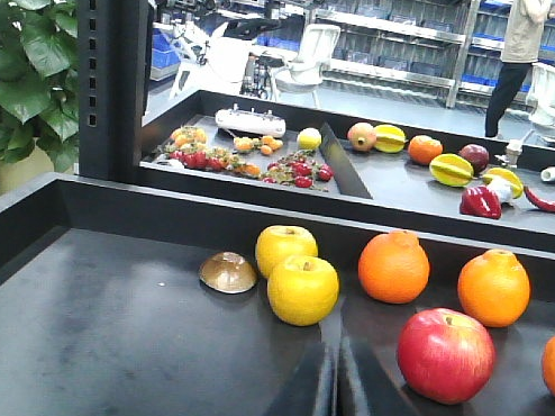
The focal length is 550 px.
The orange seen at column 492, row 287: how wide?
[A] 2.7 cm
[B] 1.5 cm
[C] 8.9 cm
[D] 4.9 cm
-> [C]
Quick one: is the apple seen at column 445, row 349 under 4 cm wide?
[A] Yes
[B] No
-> [B]
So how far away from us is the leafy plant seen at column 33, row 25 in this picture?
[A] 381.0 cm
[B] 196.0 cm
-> [B]
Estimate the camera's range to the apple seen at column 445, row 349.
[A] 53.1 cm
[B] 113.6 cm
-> [A]
